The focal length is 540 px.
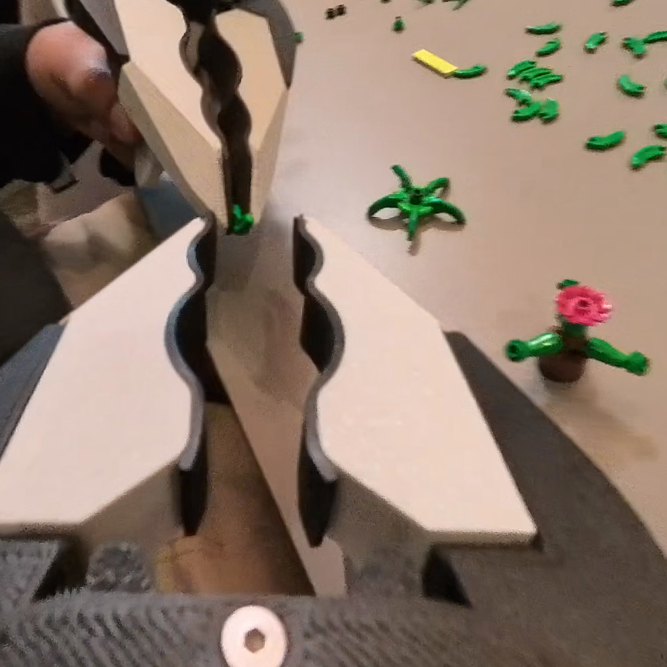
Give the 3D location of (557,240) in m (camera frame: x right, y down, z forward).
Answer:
(0.093, -0.042, 0.247)

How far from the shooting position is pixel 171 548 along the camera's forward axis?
0.659ft

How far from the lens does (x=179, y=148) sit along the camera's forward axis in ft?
0.523

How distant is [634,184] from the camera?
0.260m

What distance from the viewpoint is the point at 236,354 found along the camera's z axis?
0.751 feet

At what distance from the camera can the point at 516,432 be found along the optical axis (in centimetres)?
8.2

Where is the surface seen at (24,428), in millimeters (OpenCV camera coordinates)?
(-43, 13, 72)

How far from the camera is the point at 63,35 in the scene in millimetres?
246

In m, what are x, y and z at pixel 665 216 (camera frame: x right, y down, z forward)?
(0.137, -0.052, 0.248)

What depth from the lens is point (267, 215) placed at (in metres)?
0.274

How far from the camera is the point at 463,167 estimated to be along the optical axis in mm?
277

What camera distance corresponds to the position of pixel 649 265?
0.771 feet
